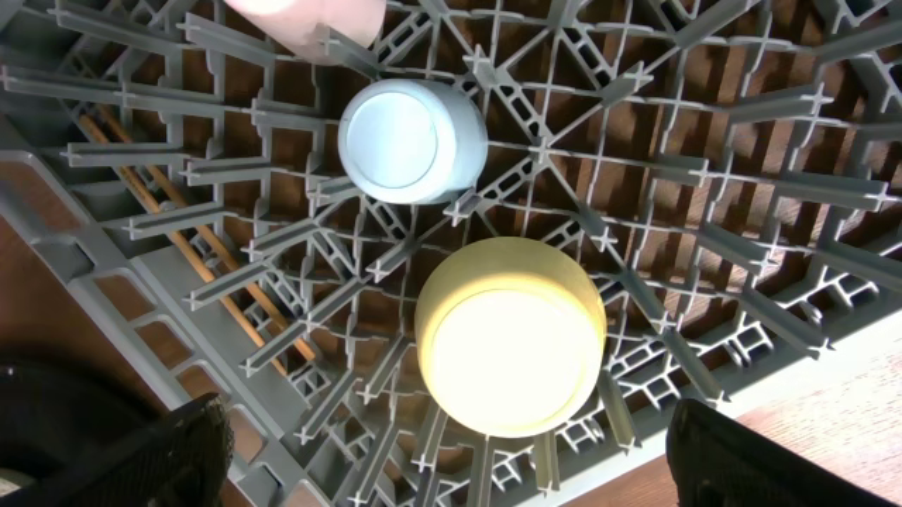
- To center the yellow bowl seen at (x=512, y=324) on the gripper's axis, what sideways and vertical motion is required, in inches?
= right 1.3, down 2.5
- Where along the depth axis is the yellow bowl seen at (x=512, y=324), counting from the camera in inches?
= 9.4
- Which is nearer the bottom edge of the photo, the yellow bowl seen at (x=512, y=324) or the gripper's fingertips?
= the gripper's fingertips
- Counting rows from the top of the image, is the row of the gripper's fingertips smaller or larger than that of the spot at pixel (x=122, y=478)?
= smaller
